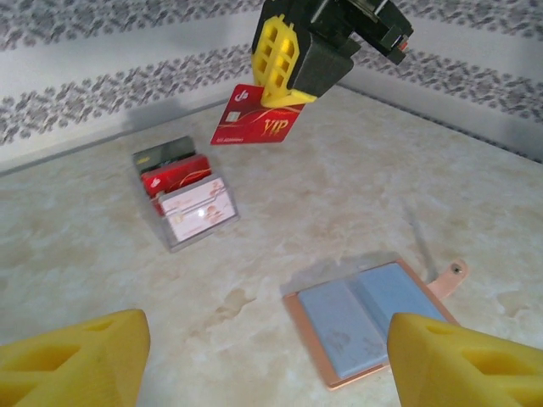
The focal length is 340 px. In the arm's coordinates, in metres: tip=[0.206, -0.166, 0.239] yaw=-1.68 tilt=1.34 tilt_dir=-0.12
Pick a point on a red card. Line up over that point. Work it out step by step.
Red card: at (254, 125)
Where the gripper would land: below the picture
Gap right in the picture ~ -0.010 m
Gap up in the picture ~ 0.202 m
Picture right, in the arm's axes = (cos(yaw), sin(yaw)) = (cos(-1.68), sin(-1.68)) = (-0.109, -0.994)
Picture up, in the arm's axes = (-sin(yaw), cos(yaw)) = (0.994, -0.109)
Move = gap right * picture right + gap up * picture up = -0.010 * (-0.109, -0.994) + 0.202 * (0.994, -0.109) = (0.202, -0.012) m
Target = tip + move = (0.206, -0.166) + (0.202, -0.012) = (0.408, -0.178) m
Distance to move = sqrt(0.202**2 + (-0.012)**2) = 0.202 m
Lined up already (within 0.02 m)? 0.202 >= 0.02, so no
